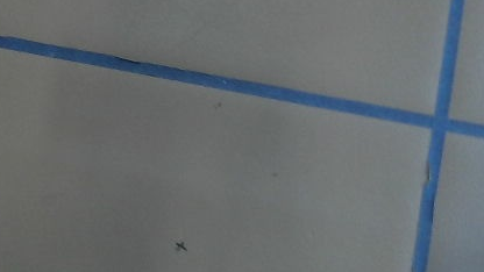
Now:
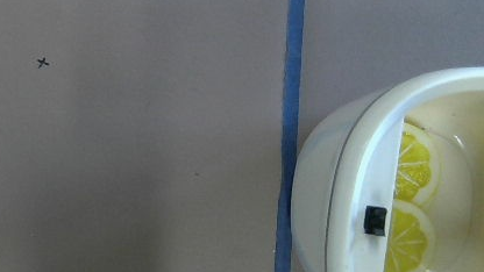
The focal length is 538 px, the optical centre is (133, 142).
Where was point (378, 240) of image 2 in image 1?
out of view
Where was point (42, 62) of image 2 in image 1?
[180, 246]
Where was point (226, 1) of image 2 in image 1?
[360, 220]
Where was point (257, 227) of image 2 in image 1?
out of view
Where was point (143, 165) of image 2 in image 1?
out of view
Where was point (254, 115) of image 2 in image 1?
out of view
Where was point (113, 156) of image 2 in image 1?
out of view
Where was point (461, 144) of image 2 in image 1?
out of view
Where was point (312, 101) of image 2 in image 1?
out of view
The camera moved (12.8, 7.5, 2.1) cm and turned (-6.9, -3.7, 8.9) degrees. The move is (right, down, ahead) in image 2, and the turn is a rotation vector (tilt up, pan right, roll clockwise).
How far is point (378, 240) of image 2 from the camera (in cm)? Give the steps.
Match in image 1: out of view, so can't triangulate
Depth ≈ 22.1 cm
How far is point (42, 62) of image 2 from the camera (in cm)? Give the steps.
Match in image 1: (180, 246)
Lens distortion: small
Without the rotation = (180, 246) rotated by (6.9, 3.7, -8.9) degrees = (225, 170)
Shift in x = 225 - 42 = 183 px
Pixels from centre = 225 - 133 = 92 px
Depth = (focal length · move right - pixels from centre · move ahead) / shift = (538 · 12.8 - 92 · 2.1) / 183 = (6886.4 - 193.2) / 183 = 6693.2 / 183 = 36.6 cm
